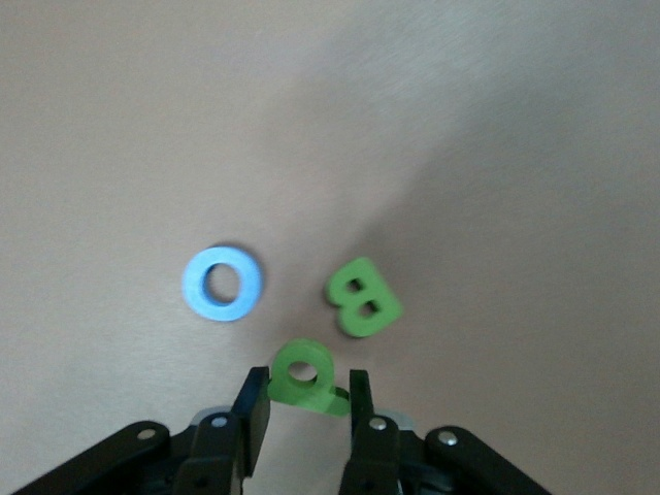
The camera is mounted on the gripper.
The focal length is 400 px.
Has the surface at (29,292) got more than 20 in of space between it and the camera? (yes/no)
No
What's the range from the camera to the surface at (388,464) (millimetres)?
Approximately 92 mm.
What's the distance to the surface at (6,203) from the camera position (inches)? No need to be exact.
The surface at (6,203) sits about 7 in away.
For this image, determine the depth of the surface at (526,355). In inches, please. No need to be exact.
I'd say 7 in.
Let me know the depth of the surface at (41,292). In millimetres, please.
The surface at (41,292) sits about 177 mm away.
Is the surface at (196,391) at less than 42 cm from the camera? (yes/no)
Yes
